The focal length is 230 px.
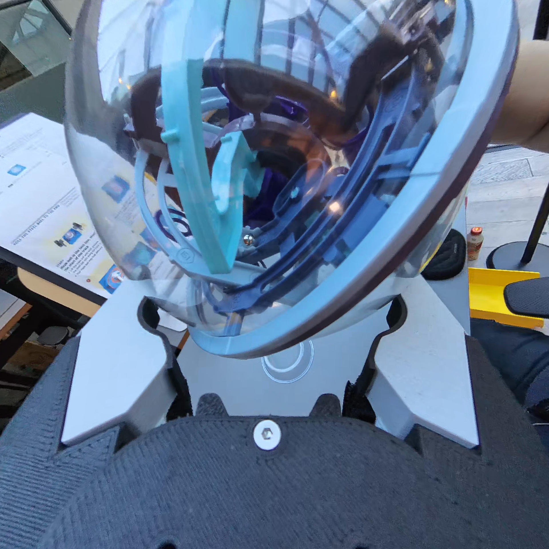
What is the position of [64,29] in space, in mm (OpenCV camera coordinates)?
(-2942, -3436, 3231)

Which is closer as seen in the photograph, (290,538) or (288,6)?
(290,538)

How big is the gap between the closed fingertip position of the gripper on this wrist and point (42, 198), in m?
0.549

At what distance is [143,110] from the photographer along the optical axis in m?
0.065

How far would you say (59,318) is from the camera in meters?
1.053

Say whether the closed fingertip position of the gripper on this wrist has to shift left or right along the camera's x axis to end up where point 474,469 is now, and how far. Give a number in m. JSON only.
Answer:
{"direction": "right", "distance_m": 0.042}

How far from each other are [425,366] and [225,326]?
0.063m

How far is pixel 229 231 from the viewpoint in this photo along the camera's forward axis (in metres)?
0.070

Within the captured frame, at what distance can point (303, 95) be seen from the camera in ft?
0.212

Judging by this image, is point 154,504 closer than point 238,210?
Yes

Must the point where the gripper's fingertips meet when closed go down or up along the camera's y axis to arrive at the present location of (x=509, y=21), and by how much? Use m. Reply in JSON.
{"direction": "up", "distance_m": 0.038}

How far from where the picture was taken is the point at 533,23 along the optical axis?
2125 mm

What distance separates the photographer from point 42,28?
303.6 cm

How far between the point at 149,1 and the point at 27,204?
56.9 cm

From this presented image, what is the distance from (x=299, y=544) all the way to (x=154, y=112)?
0.099m

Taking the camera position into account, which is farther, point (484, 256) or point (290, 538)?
point (484, 256)

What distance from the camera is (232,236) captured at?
0.231ft

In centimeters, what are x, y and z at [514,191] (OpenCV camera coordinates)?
(131.7, -45.7, 126.3)

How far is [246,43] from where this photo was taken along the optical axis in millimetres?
61

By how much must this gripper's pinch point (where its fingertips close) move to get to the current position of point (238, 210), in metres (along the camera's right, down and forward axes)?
(-0.012, -0.007, -0.076)

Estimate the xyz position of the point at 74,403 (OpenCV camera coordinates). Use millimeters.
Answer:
(-52, 34, 60)

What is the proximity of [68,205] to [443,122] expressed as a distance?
620 mm

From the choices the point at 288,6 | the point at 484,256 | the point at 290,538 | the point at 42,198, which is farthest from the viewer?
the point at 484,256

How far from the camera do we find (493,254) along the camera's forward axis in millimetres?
1084

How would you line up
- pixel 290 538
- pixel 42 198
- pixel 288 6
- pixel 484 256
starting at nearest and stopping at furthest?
pixel 290 538 → pixel 288 6 → pixel 42 198 → pixel 484 256

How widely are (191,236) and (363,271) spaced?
5.3 centimetres

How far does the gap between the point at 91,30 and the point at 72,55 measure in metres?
0.010
